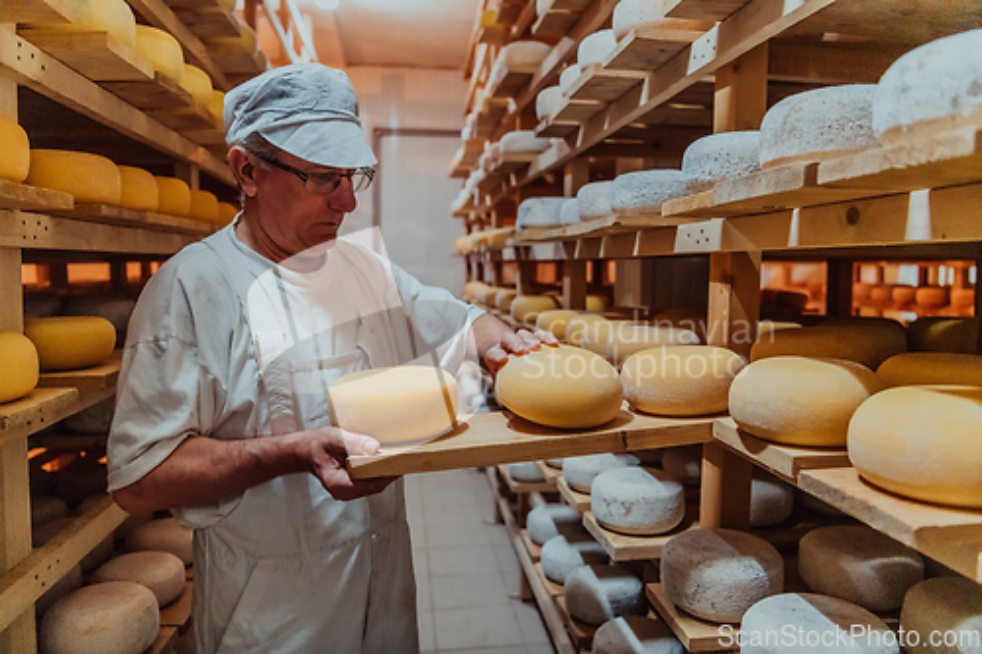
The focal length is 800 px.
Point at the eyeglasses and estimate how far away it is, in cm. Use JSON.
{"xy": [327, 177], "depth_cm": 135.7}
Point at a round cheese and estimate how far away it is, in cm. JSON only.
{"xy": [800, 399], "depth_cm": 110.9}
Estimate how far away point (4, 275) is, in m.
1.470
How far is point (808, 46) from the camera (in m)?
1.399
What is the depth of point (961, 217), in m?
0.910
